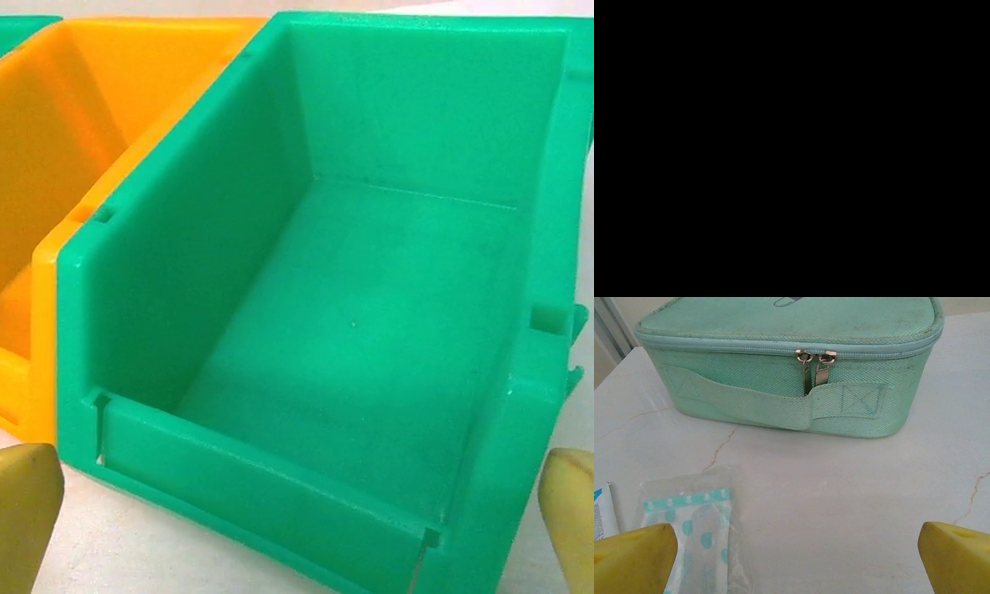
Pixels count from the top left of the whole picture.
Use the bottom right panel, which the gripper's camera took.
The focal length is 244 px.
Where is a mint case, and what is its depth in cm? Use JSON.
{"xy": [786, 371], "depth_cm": 17.7}
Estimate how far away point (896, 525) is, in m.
0.162
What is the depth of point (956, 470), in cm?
18.7
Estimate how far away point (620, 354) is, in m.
0.393
